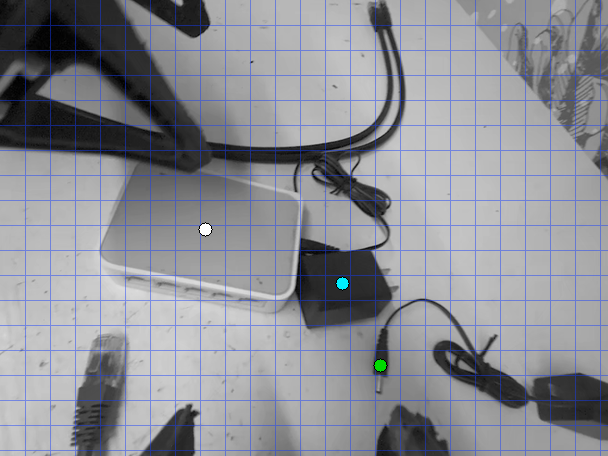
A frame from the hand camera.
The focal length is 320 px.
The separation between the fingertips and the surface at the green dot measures 11.1 cm.
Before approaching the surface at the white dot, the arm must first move 4.7 cm to the left and 1.4 cm up.
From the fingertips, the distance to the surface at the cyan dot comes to 9.7 cm.
